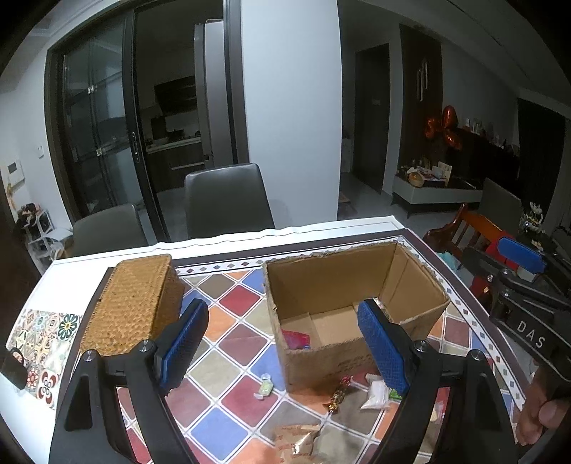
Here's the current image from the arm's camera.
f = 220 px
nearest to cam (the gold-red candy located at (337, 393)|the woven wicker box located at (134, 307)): gold-red candy
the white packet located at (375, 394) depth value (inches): 9.5
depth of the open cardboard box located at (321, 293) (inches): 14.4
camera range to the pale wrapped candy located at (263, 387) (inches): 11.1
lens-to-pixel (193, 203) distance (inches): 37.3
